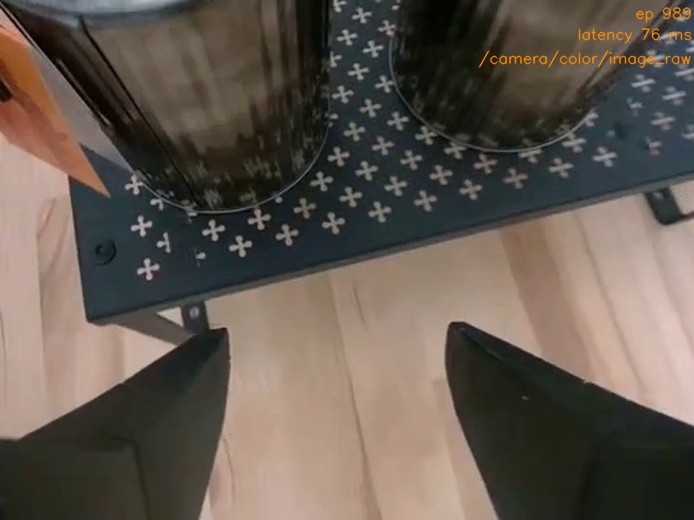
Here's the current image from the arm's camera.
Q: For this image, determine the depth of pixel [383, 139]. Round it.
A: About 17 cm from the camera.
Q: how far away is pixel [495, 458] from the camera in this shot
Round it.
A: I'd estimate 9 cm.
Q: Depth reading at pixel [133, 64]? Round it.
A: Looks like 9 cm.
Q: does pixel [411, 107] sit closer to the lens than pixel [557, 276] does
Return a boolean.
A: True
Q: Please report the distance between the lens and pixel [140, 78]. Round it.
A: About 9 cm.
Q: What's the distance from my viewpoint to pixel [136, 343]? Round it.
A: It's about 28 cm away.
